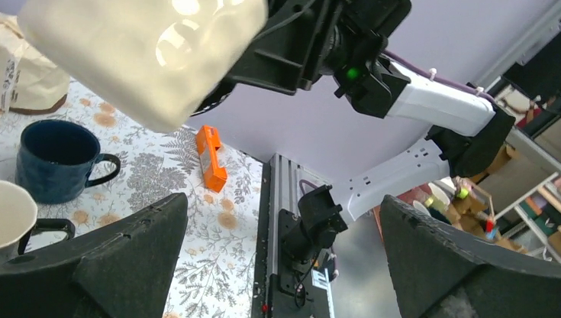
### Need depth of point (320, 219) from the camera. Report lengths in m. A rough figure will do.
0.55

### what depth is point (300, 48) at
Report lengths in m. A rough figure will do.
0.26

### how much further back is point (35, 104) compared to point (117, 94)
Report lengths in m. A rough figure will do.
0.39

### Say whether point (172, 124) is located less than 0.06 meters from the camera that shot this.
no

### Report the depth value at point (182, 49). Report lengths in m. A rough figure will do.
0.15

### Camera-to-point (78, 221) range, in m? A rough figure will do.
0.46

